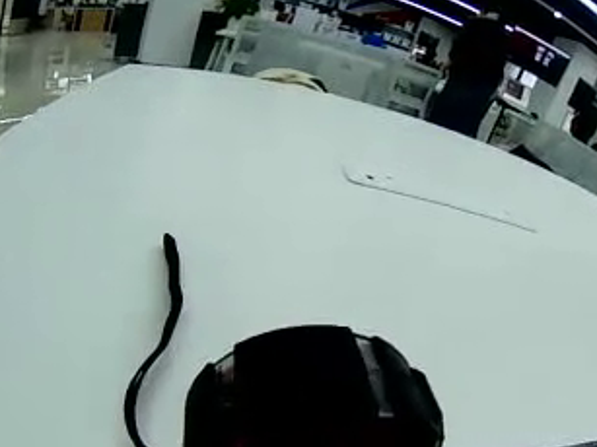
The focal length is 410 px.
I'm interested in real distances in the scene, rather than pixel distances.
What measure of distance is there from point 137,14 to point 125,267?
5.348 metres

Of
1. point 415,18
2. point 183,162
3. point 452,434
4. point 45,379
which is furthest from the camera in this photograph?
point 415,18

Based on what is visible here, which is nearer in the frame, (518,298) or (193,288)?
(193,288)

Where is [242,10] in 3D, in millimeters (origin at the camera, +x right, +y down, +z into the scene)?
(-531, -1769, 3048)

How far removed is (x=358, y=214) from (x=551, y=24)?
7.061 metres

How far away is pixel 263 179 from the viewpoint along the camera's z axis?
1.367 feet

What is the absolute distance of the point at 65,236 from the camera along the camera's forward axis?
26.5 centimetres

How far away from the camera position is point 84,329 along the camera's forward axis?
19.8 cm

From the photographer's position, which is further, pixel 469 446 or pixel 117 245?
pixel 117 245

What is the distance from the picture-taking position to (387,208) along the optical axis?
0.431 meters

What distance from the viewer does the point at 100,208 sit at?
1.003 feet

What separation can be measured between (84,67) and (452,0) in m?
5.094

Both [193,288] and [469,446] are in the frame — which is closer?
[469,446]

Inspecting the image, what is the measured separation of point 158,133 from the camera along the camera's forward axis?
48.2cm

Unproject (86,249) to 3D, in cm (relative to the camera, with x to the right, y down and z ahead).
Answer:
(-14.7, 1.0, 25.7)

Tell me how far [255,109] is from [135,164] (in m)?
0.330

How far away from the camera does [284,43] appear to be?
1186mm

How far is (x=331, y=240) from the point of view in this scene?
0.341m

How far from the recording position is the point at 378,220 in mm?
398

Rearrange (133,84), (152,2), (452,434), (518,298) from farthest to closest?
1. (152,2)
2. (133,84)
3. (518,298)
4. (452,434)

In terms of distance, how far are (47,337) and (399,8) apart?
6810 millimetres

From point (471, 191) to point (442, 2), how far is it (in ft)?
20.743

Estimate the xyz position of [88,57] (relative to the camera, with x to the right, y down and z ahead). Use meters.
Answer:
(-2.602, -2.139, 4.256)
